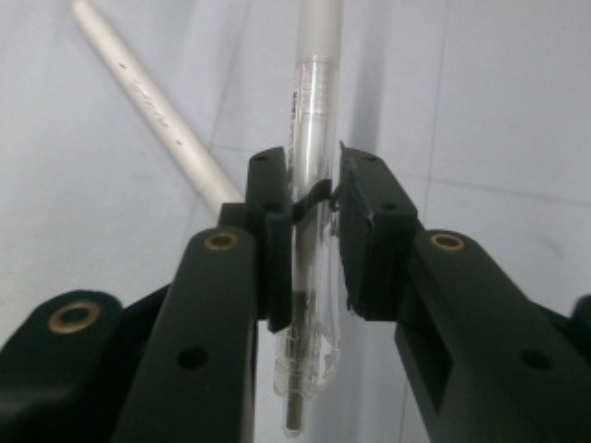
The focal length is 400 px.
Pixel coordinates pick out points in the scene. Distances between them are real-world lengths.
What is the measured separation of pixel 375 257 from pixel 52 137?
0.542 ft

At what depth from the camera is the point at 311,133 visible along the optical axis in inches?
3.72

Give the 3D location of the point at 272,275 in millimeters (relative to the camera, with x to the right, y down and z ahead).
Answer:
(-5, 12, 86)

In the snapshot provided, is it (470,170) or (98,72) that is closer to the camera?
(470,170)

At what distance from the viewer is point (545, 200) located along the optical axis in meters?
0.159

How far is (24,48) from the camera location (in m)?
0.193

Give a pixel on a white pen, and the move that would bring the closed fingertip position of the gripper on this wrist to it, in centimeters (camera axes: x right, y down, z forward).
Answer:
(150, 111), offset (-6.6, -4.4, 6.8)

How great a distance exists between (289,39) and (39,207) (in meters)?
0.135

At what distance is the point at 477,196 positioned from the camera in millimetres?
161

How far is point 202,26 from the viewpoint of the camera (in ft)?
0.623

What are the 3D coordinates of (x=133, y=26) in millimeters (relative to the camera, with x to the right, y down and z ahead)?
(-79, -95, 192)

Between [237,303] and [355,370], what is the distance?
3.87 inches

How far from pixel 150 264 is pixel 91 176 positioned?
50 mm

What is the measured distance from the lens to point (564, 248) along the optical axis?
0.505 feet

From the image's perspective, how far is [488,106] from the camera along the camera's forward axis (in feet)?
0.561

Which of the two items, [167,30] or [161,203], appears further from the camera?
[167,30]

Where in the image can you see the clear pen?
[313,139]

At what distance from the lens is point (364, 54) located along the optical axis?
18.1 cm

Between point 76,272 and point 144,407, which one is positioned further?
point 76,272
